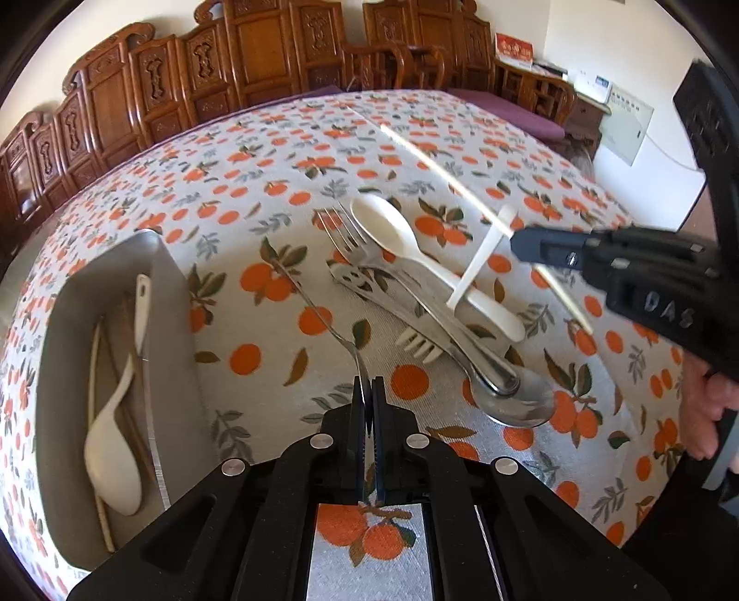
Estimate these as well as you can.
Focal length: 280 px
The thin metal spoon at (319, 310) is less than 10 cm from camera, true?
No.
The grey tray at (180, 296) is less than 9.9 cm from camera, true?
No.
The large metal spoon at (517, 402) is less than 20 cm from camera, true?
Yes.
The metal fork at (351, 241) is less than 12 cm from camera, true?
No.
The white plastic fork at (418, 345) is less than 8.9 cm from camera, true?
No.
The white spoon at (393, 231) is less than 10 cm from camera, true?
No.
